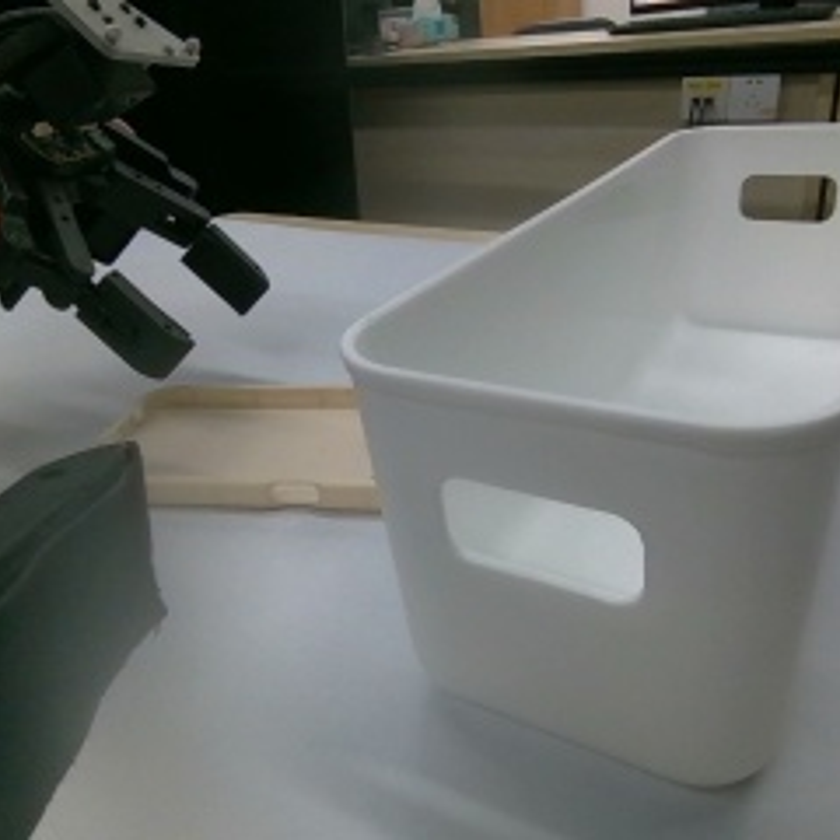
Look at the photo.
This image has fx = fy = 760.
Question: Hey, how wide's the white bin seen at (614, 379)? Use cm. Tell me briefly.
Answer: The real-world width of the white bin seen at (614, 379) is close to 9.4 cm.

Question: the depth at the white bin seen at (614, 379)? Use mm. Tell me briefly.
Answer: Along the camera's viewing axis, the white bin seen at (614, 379) is 315 mm out.

